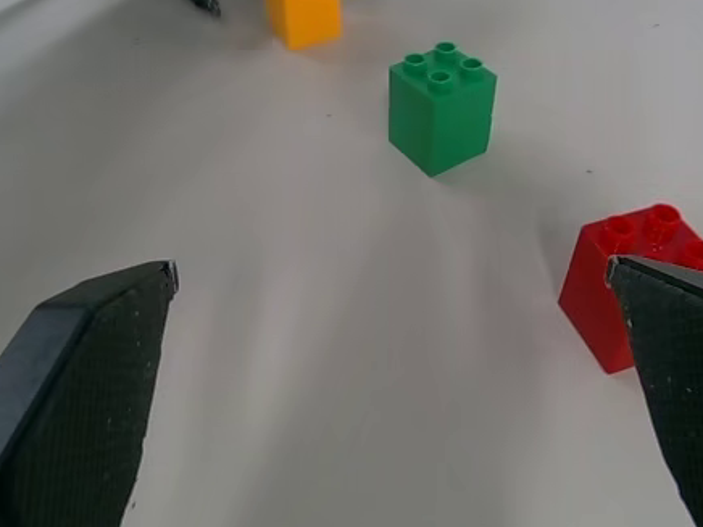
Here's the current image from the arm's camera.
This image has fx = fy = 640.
The z-distance from the camera to pixel (x=126, y=413) is 8.1 centimetres.
Along the camera's viewing axis, pixel (x=503, y=468) is 18.4 centimetres out.
Of pixel (x=689, y=295) and pixel (x=660, y=213), nearest the camera position is pixel (x=689, y=295).
Of pixel (x=65, y=398) and pixel (x=402, y=248), the one farther from the camera is pixel (x=402, y=248).
